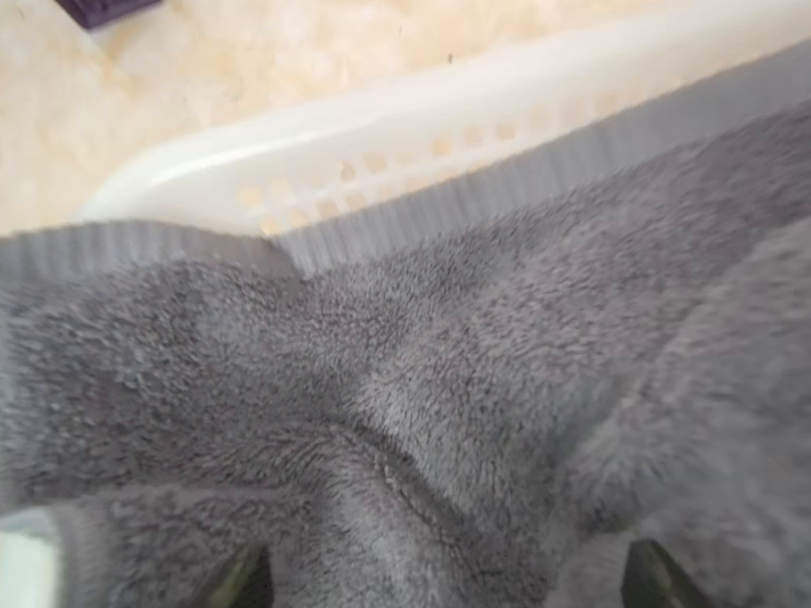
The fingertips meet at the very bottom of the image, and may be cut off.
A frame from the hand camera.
Estimate how much forward motion is left before the fingertips draw level with the white basket near (361,151). I need it in millimeters. 95 mm.
Tell me how to nudge the arm so it's aiming right at the white basket near (361,151). I need it in millimeters. 27 mm to the left, 49 mm up.
